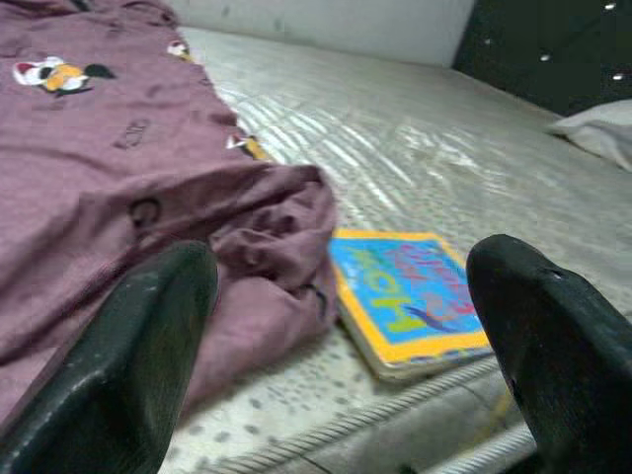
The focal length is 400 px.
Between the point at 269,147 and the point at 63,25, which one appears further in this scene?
the point at 63,25

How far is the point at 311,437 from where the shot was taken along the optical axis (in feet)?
0.786

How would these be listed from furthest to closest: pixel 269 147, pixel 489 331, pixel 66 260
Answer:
pixel 269 147
pixel 66 260
pixel 489 331

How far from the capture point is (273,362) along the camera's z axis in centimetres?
27.3

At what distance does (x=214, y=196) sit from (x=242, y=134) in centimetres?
30.1

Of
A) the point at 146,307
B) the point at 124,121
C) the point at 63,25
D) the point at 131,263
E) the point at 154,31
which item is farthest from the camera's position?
the point at 154,31

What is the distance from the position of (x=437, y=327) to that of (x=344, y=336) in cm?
7.9

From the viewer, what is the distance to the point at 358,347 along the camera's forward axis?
0.307 metres

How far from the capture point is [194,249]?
0.300 ft

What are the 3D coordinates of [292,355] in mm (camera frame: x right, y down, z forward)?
(-18, 84, 284)

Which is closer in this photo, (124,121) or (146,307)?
(146,307)

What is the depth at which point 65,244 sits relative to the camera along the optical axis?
0.229 m

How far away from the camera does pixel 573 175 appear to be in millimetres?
830

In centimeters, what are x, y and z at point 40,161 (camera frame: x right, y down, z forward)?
(-27.2, -7.3, 39.2)

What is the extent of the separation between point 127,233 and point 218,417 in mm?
127

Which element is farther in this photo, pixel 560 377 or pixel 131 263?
pixel 131 263

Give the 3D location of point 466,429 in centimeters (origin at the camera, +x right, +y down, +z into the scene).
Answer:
(11.3, 14.7, 30.4)

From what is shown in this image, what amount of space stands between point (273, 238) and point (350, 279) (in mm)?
96

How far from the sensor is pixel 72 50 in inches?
26.93

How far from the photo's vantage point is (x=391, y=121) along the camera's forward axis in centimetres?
84.8

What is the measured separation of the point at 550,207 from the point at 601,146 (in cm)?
56.1

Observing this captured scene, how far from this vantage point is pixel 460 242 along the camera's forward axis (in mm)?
483

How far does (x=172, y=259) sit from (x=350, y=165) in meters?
0.538
